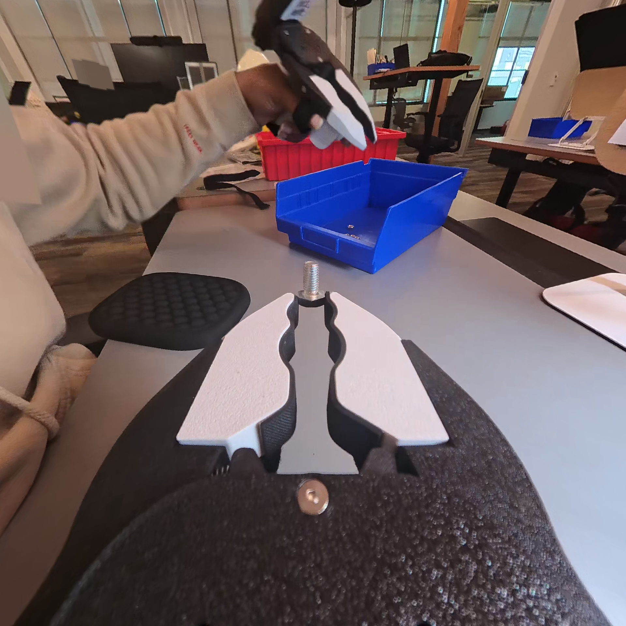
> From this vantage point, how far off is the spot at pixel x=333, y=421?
7.6 cm
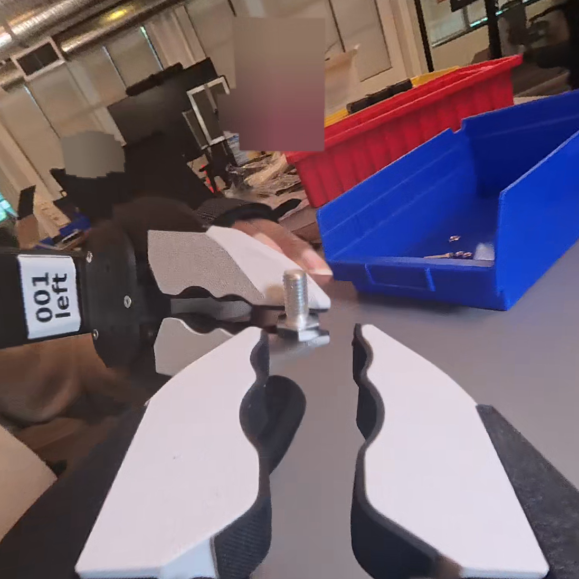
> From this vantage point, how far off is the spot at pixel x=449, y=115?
78.1 cm
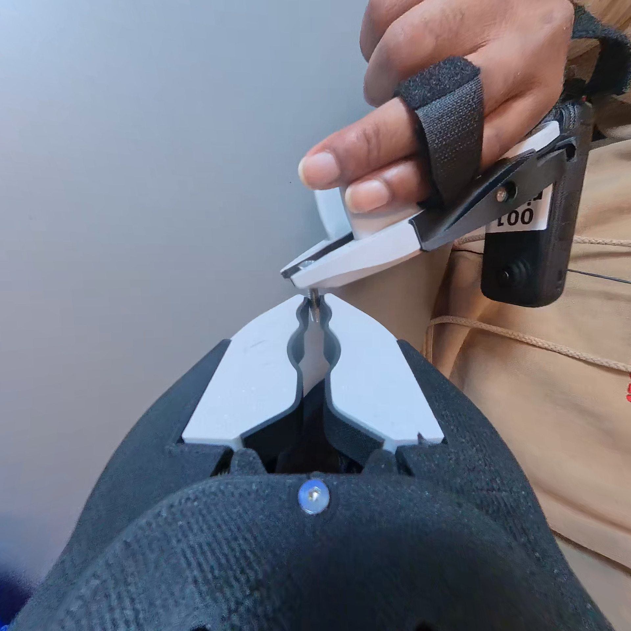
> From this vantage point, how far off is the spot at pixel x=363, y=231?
11.4 cm
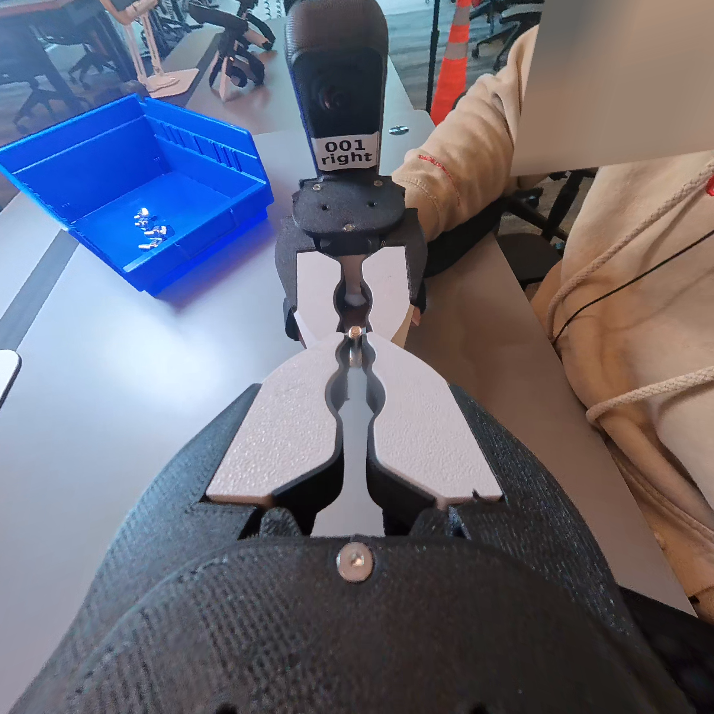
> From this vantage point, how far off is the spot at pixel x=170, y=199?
47.7 cm
